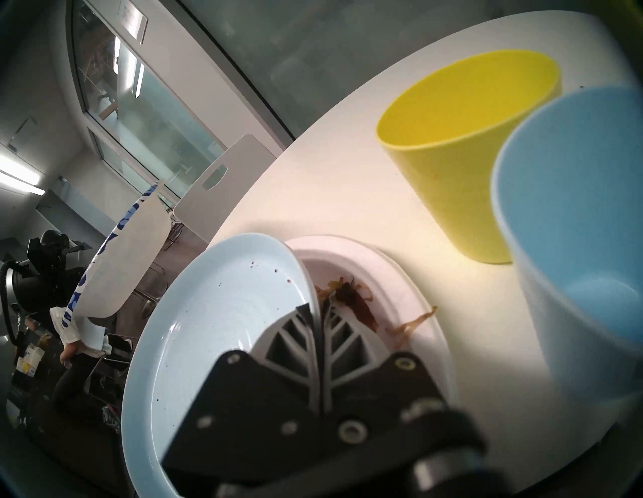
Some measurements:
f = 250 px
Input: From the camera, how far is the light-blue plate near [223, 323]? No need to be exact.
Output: 0.20 meters
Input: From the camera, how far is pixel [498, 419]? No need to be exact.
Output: 0.08 meters
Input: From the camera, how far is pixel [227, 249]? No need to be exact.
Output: 0.22 meters
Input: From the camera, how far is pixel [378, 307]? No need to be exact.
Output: 0.14 meters
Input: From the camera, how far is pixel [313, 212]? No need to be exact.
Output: 0.28 meters
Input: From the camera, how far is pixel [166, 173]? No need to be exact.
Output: 3.17 meters
